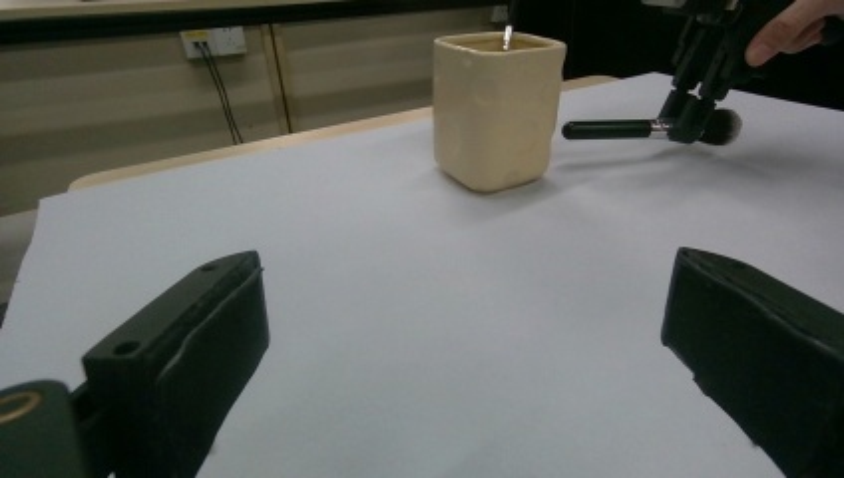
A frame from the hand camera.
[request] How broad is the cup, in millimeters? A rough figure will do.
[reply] 95 millimetres
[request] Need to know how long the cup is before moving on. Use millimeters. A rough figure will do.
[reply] 135 millimetres
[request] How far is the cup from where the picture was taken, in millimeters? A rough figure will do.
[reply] 297 millimetres
